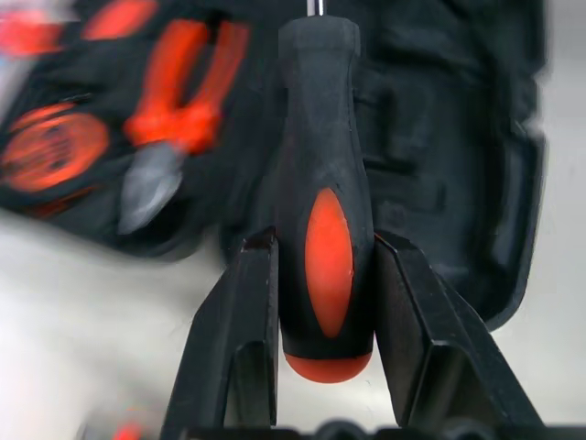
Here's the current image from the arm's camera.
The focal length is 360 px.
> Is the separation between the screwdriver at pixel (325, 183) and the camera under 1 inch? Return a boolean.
false
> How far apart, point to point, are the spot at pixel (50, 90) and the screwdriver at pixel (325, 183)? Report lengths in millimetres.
roughly 207 millimetres
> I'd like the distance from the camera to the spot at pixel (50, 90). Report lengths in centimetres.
It's roughly 20.8 centimetres from the lens.
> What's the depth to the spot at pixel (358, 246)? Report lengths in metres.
That's 0.078 metres.
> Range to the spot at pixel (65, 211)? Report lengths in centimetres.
Around 18.1 centimetres.
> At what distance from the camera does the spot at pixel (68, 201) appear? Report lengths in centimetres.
Close to 18.4 centimetres.
